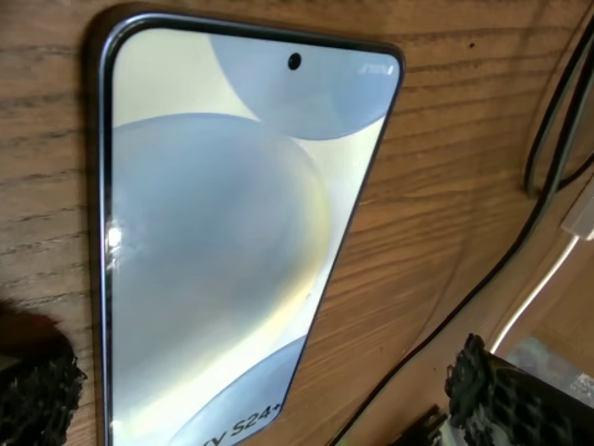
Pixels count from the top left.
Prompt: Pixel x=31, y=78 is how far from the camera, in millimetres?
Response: I'd say 60 mm.

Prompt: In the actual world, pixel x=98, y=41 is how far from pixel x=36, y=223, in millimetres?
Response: Approximately 35 mm.

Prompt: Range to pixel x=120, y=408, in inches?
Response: Pixel x=120, y=408 sits about 4.2 in away.

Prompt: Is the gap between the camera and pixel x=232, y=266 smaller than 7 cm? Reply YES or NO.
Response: NO.

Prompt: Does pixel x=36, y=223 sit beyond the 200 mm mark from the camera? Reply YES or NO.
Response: NO.

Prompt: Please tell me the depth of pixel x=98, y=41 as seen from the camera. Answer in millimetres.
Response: It's 63 mm away.

